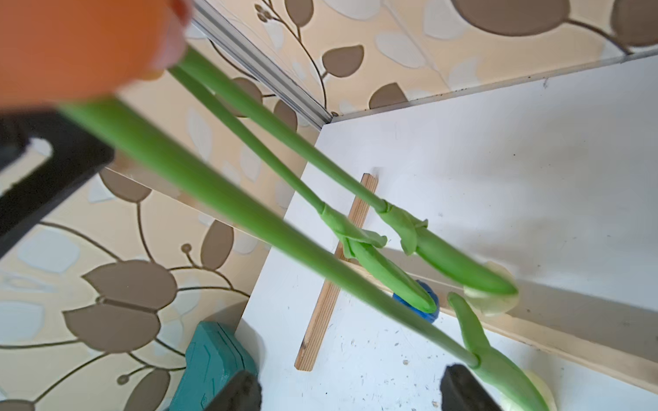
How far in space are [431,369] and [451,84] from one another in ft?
1.078

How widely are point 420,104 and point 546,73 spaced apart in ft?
0.566

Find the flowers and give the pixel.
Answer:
[236,208]

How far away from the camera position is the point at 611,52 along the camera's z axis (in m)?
0.263

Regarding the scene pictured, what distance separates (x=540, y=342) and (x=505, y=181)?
0.156 metres

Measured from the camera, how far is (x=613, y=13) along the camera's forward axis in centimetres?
23.8

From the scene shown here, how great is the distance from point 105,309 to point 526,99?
2.212 feet

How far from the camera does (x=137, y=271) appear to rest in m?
0.518

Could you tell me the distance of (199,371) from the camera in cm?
50.0

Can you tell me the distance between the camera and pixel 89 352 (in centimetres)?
49.0

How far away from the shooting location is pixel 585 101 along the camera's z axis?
27.5 centimetres

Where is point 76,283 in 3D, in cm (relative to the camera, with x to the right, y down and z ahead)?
(-39.2, 11.5, 47.2)

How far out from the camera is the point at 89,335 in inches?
19.21

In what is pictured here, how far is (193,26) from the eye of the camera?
1.749 ft

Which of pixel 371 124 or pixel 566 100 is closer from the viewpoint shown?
pixel 566 100

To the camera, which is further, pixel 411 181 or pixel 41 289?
pixel 41 289

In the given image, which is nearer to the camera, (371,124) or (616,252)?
(616,252)

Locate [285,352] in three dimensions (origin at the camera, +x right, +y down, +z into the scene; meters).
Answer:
(-0.065, 0.211, 0.442)
